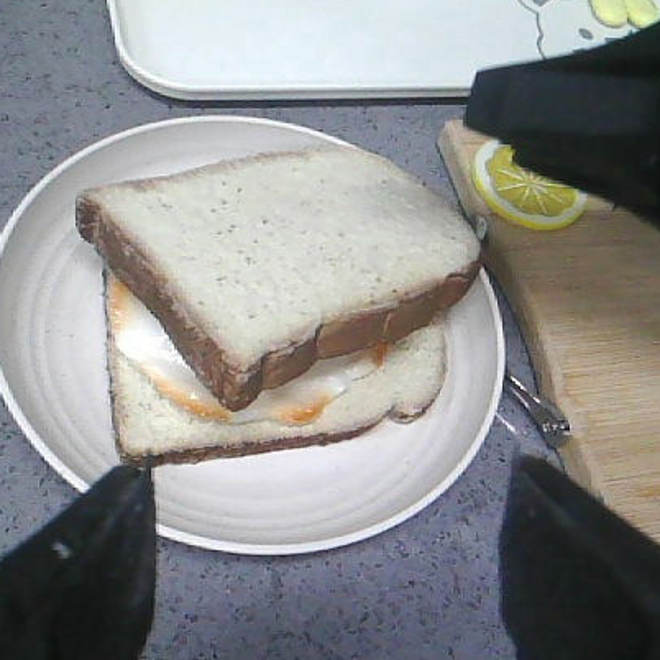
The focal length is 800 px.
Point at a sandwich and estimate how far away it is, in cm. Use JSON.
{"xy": [289, 279], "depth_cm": 28.3}
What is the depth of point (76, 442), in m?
0.28
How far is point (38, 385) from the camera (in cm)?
28.7
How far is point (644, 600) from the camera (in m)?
0.08
